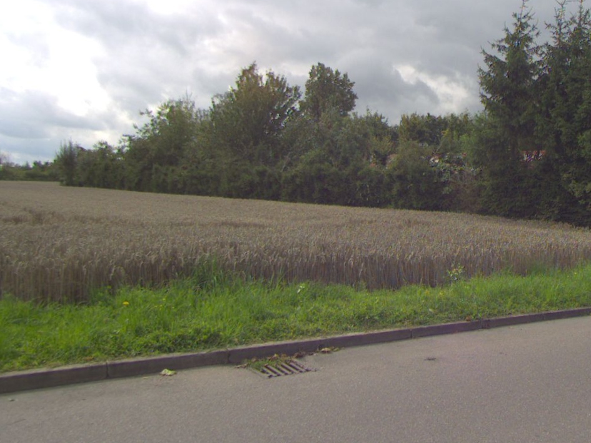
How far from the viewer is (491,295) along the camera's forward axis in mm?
7598

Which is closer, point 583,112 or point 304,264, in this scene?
point 304,264

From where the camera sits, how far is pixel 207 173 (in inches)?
1888

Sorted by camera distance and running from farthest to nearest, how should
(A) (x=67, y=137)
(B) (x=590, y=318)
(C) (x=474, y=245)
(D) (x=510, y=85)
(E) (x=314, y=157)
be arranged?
1. (A) (x=67, y=137)
2. (E) (x=314, y=157)
3. (D) (x=510, y=85)
4. (C) (x=474, y=245)
5. (B) (x=590, y=318)

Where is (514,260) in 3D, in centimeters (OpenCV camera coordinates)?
(355, 61, 965)

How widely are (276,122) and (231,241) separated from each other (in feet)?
140

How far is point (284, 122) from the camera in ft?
142

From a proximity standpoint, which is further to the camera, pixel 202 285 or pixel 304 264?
pixel 304 264

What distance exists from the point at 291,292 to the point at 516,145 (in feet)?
67.4

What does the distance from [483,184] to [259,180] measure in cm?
1880

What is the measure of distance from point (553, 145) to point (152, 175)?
40.2 metres

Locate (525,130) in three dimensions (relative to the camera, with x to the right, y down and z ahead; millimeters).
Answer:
(9286, -3517, 23885)

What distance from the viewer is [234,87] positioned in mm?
49564

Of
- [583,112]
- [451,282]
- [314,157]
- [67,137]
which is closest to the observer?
[451,282]

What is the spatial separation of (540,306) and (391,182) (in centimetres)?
2328

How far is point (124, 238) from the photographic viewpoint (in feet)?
27.1

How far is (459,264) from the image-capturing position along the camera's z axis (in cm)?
922

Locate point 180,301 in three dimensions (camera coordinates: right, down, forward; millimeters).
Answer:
(-1177, 797, 6701)

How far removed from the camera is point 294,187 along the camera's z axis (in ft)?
125

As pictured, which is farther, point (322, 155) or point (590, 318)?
point (322, 155)

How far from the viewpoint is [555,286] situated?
8.07 meters

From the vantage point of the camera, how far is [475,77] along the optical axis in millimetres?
24836

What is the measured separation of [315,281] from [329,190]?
2744 cm
